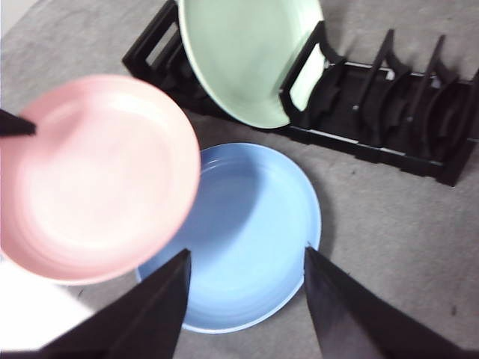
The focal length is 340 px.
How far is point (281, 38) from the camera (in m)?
0.40
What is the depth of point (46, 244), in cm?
30.1
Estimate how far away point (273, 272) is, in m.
0.33
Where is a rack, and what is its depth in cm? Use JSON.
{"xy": [389, 127], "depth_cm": 35.5}
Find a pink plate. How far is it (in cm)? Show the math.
Position in the image: (97, 175)
Opposite edges: (100, 75), (100, 281)
Span in pixels = 281 - 75 = 206 px
True span ≈ 19.2 cm
Depth = focal length × true span / span in pixels = 340 × 19.2 / 206 = 31.7 cm
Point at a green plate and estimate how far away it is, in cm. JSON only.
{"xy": [244, 57], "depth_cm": 36.7}
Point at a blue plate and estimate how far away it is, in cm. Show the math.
Position in the image: (247, 231)
Opposite edges: (189, 330), (286, 156)
Span in pixels = √((286 - 189)² + (330 - 156)²) = 199 px
True span ≈ 19.2 cm
Depth = focal length × true span / span in pixels = 340 × 19.2 / 199 = 32.8 cm
